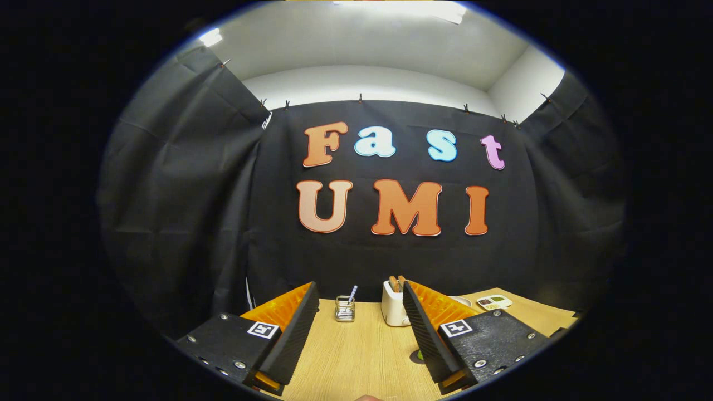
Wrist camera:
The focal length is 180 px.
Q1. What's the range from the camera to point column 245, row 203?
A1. It's 85.4 cm away.

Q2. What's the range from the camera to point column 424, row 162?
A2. It's 88.4 cm away.

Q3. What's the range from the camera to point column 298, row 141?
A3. It's 98.2 cm away.

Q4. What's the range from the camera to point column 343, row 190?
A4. It's 87.5 cm away.

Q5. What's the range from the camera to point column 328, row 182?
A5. It's 90.0 cm away.

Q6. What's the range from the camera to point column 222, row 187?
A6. It's 70.7 cm away.

